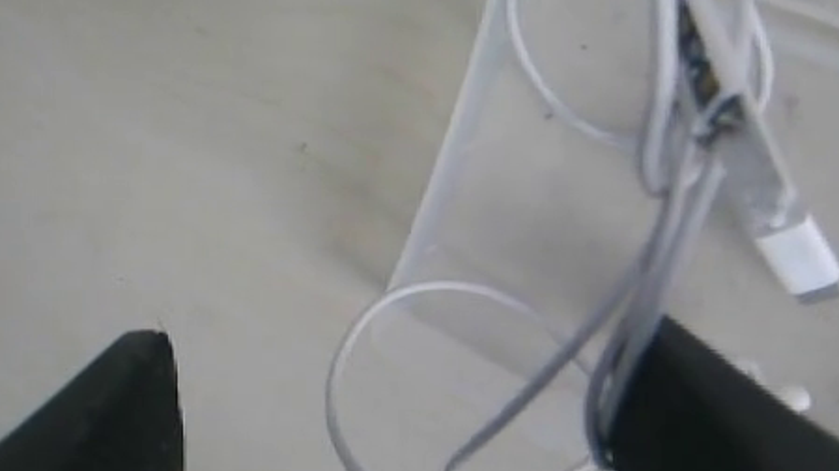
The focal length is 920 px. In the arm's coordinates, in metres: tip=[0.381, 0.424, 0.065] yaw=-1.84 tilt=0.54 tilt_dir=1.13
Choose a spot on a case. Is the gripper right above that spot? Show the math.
Case: at (512, 114)
Where the gripper would land: (585, 212)
Error right in the picture: about -0.017 m
Error up in the picture: about 0.018 m
Picture right, in the arm's axes = (cos(yaw), sin(yaw)) = (cos(-1.84), sin(-1.84)) = (-0.266, -0.964)
Picture up, in the arm's axes = (-sin(yaw), cos(yaw)) = (0.964, -0.266)
Move = error right * picture right + error up * picture up = -0.017 * (-0.266, -0.964) + 0.018 * (0.964, -0.266) = (0.022, 0.012) m
Goal = tip + move = (0.381, 0.424) + (0.022, 0.012) = (0.403, 0.436) m
Distance to move = sqrt(0.022^2 + 0.012^2) = 0.025 m
Lined up (within 0.02 m)? 0.025 >= 0.02, so no
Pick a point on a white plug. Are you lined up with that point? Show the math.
White plug: at (796, 260)
Where the gripper would land: (585, 212)
Error right in the picture: about 0.040 m
Error up in the picture: about 0.000 m
Picture right, in the arm's axes = (cos(yaw), sin(yaw)) = (cos(-1.84), sin(-1.84)) = (-0.266, -0.964)
Picture up, in the arm's axes = (-sin(yaw), cos(yaw)) = (0.964, -0.266)
Move = error right * picture right + error up * picture up = 0.040 * (-0.266, -0.964) + 0.000 * (0.964, -0.266) = (-0.011, -0.039) m
Goal = tip + move = (0.381, 0.424) + (-0.011, -0.039) = (0.370, 0.385) m
Distance to move = sqrt((-0.011)^2 + (-0.039)^2) = 0.041 m
Lined up (within 0.02 m)? 0.041 >= 0.02, so no
